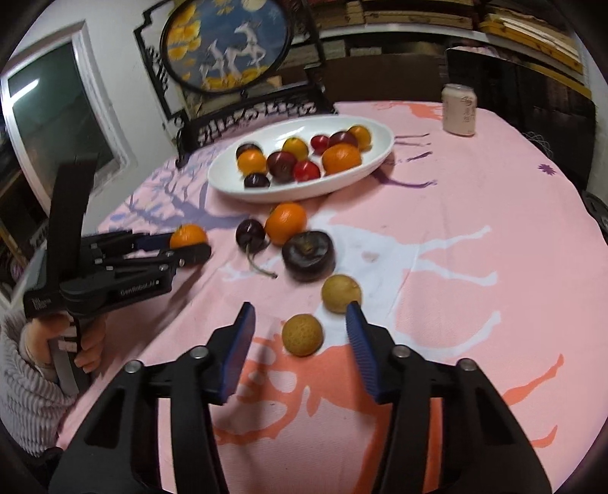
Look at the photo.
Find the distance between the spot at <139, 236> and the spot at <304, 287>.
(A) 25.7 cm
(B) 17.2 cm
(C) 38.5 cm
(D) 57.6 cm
(B) 17.2 cm
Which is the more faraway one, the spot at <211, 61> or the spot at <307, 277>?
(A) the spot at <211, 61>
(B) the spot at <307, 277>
(A) the spot at <211, 61>
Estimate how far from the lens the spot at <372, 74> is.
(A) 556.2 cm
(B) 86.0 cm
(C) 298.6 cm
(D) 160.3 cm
(B) 86.0 cm
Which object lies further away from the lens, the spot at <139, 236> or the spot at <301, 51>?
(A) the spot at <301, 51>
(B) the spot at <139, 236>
(A) the spot at <301, 51>
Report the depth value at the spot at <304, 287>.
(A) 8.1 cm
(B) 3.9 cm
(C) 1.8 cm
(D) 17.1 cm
(D) 17.1 cm
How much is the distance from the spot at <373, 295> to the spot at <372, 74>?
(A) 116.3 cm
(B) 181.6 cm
(A) 116.3 cm
